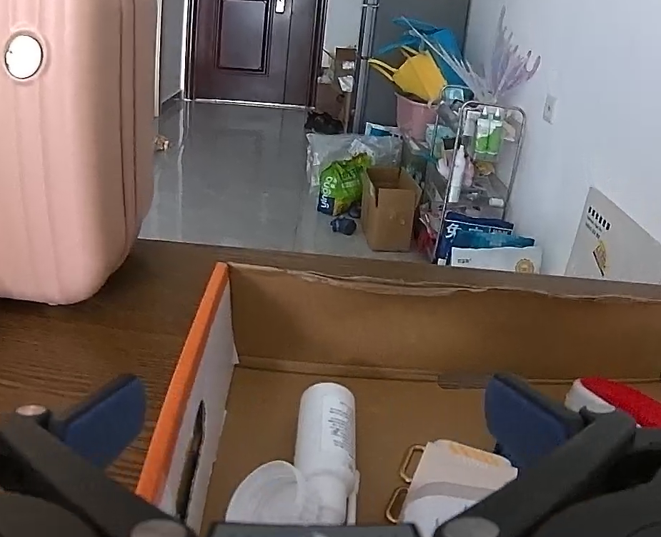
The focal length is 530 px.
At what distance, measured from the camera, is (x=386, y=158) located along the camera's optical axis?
8.306ft

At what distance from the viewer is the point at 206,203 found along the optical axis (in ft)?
8.353

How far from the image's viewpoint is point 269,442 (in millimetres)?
264

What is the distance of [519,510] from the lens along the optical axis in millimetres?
65

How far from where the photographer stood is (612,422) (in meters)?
0.088

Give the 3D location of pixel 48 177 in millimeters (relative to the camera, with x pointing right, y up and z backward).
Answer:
(-166, 53, -281)

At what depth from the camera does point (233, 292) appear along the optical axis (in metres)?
0.292

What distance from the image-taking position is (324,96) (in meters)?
4.073

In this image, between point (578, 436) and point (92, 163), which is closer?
point (578, 436)

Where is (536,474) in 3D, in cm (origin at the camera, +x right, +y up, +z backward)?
(3.2, -3.2, -7.3)

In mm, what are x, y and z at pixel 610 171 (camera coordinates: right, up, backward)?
(736, 249, -1248)

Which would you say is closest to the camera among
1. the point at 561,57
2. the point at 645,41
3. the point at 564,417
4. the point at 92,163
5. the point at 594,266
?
the point at 564,417

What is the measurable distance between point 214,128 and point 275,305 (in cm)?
364.9

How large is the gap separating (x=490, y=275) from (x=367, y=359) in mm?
195

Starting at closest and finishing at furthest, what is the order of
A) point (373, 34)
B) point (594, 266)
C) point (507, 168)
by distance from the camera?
point (594, 266), point (507, 168), point (373, 34)

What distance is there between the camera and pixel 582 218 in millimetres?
1354

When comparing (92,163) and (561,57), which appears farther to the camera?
(561,57)

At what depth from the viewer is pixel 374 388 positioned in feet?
1.022

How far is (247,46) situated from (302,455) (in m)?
4.524

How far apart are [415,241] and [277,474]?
203.1 cm

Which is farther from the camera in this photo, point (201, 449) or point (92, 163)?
point (92, 163)

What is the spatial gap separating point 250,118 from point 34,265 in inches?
154.17

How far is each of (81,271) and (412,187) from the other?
1.966m
